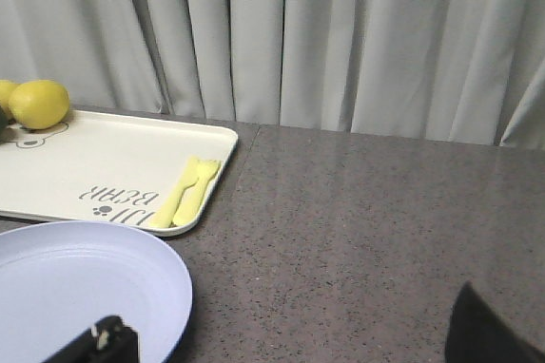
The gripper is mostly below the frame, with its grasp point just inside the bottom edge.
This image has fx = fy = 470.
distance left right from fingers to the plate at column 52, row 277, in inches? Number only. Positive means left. +8.2
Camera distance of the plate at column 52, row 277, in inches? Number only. 16.6
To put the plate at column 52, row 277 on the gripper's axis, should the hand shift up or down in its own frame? down
